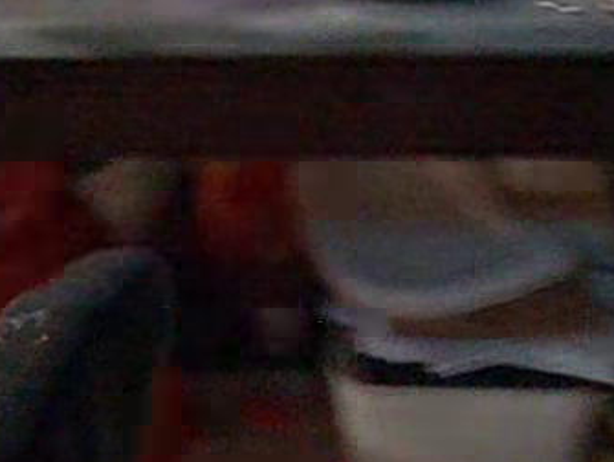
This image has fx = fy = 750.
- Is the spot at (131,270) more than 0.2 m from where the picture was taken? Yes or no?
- no
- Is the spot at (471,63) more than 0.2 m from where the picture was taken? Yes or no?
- yes
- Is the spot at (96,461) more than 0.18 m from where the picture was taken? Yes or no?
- no
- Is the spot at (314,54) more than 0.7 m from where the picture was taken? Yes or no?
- no
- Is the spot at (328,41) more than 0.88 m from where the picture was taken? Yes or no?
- no
